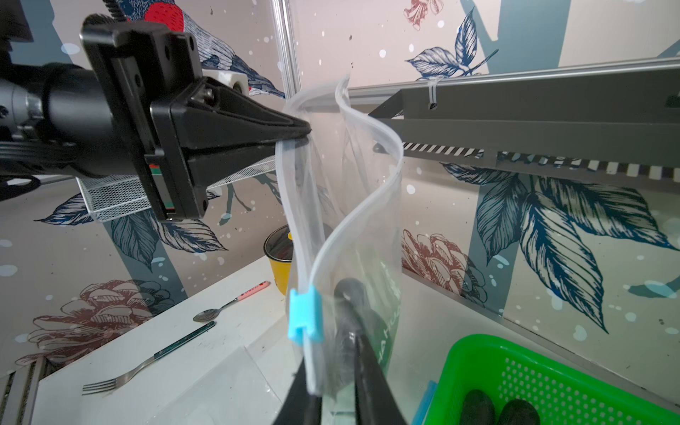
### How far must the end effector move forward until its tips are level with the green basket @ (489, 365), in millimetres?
158 mm

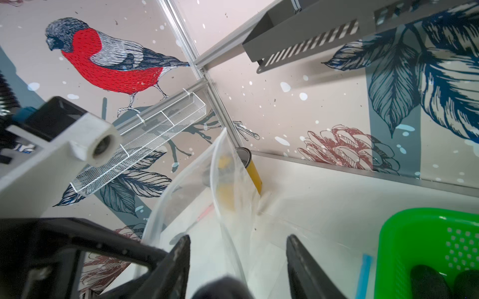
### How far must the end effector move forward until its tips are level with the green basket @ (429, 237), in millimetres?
104 mm

